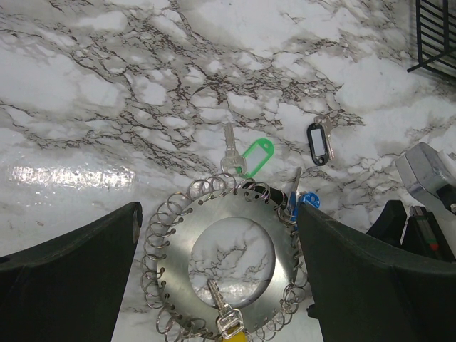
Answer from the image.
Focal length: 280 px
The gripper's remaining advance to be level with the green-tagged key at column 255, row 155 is 11.6 centimetres.
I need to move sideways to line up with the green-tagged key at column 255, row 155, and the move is 3.2 centimetres to the right.
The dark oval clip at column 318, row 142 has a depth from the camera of 31.4 centimetres.
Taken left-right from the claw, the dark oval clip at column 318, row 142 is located 10.7 centimetres to the right.
